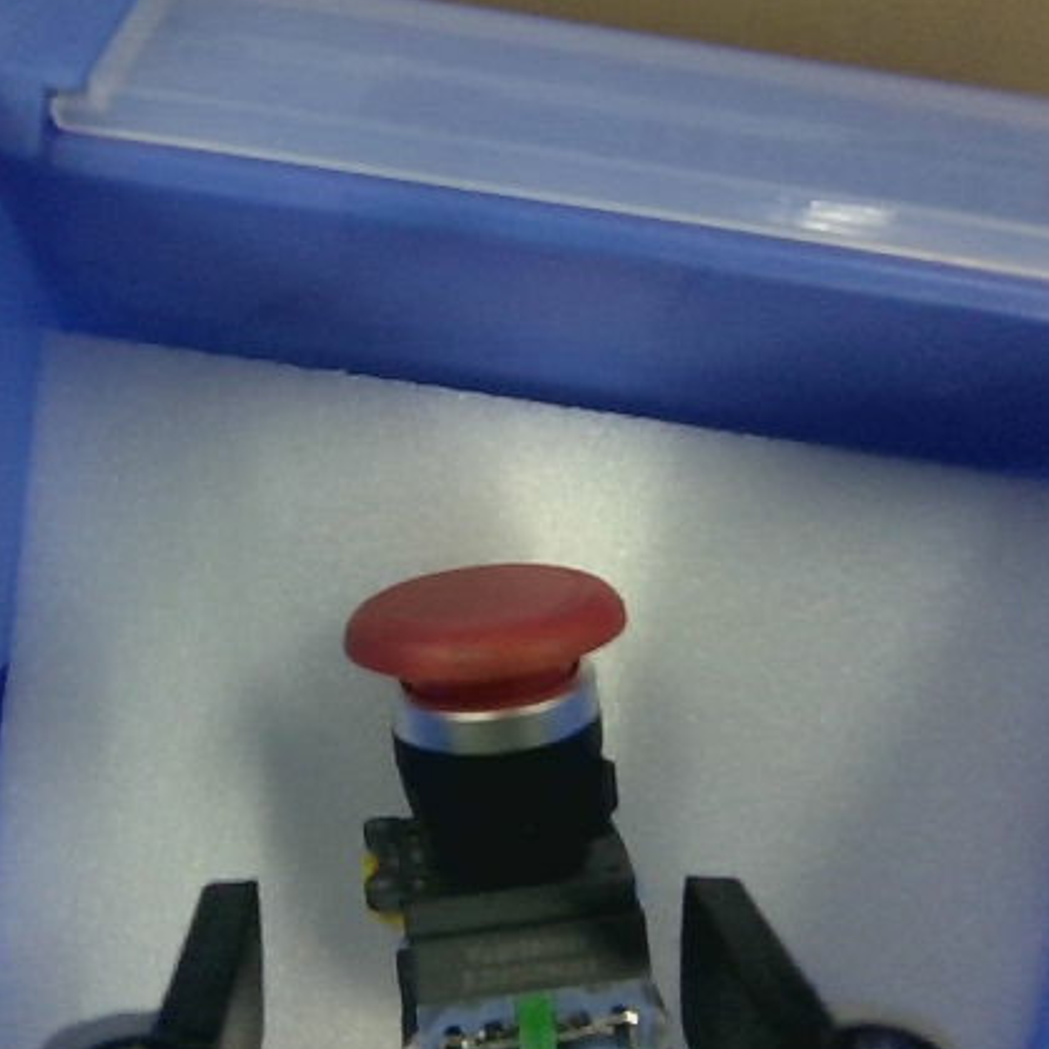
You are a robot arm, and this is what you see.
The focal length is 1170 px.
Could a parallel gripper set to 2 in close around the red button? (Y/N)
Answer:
Y
